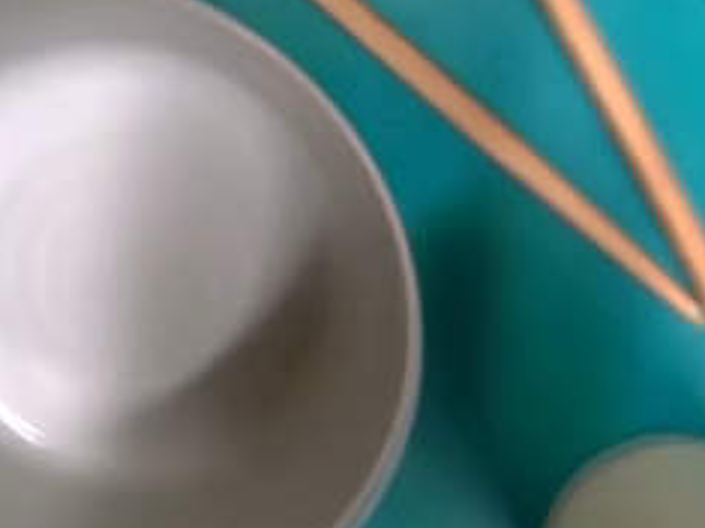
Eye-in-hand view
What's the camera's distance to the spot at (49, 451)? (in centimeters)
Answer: 22 centimeters
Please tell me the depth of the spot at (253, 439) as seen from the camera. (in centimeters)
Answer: 21 centimeters
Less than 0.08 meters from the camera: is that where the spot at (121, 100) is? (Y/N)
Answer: N
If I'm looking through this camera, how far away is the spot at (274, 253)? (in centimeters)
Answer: 21 centimeters
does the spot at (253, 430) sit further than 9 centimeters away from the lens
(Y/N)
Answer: Y
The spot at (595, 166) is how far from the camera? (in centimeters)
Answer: 20 centimeters
